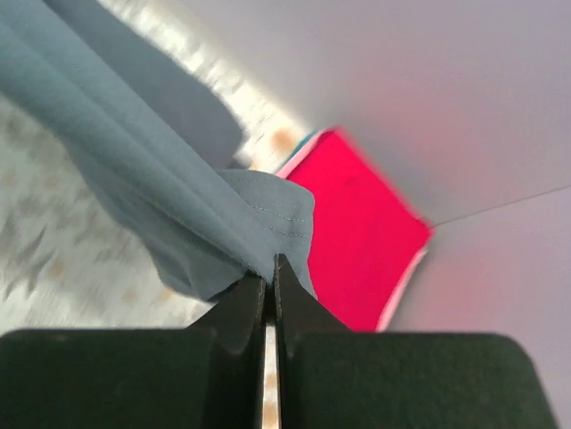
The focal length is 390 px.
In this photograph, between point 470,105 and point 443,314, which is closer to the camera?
point 470,105

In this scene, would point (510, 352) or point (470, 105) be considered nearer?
point (510, 352)

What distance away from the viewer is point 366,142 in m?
0.563

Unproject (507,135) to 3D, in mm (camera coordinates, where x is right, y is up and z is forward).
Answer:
(257, 91, 450)

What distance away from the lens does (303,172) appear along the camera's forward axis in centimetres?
51.9

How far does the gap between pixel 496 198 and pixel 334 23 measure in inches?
12.54

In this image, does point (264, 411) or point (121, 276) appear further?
point (121, 276)

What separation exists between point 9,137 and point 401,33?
0.449 meters

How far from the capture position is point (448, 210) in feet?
1.961

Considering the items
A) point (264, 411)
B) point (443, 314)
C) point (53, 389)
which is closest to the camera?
point (53, 389)

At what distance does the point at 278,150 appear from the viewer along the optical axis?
58.7cm

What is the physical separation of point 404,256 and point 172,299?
329 millimetres

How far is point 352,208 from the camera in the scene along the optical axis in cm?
54.4

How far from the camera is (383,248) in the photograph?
1.824 ft

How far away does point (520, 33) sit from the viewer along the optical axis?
36.2cm

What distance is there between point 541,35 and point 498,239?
10.25 inches

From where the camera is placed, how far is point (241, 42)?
527 mm

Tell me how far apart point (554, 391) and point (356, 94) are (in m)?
0.380

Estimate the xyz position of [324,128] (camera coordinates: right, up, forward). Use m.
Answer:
(0.058, 0.128, 0.580)

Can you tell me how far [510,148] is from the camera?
463 mm

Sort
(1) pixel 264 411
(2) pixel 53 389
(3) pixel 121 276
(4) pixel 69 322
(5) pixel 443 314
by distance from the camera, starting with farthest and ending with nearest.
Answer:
(5) pixel 443 314, (3) pixel 121 276, (4) pixel 69 322, (1) pixel 264 411, (2) pixel 53 389

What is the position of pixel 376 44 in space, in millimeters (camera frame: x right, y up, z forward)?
(103, 193, 439)

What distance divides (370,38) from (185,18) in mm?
273
